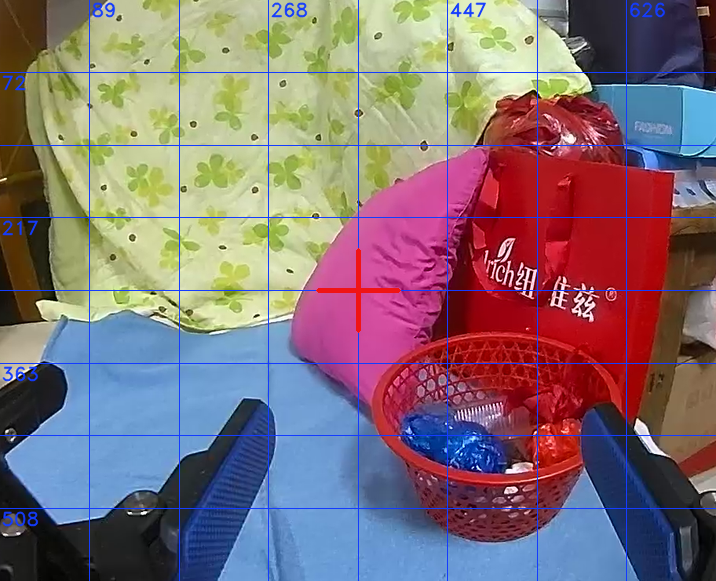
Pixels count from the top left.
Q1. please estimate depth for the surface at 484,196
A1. ~60.1 centimetres

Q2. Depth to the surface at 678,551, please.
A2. ~6.8 centimetres

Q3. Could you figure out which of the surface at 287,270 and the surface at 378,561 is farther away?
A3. The surface at 287,270

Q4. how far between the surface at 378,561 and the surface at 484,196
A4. ~45.3 centimetres

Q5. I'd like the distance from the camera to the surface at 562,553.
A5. ~39.2 centimetres

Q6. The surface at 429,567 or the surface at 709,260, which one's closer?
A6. The surface at 429,567

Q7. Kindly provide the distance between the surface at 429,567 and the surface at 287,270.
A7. ~87.1 centimetres

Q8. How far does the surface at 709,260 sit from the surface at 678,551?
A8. ~81.8 centimetres

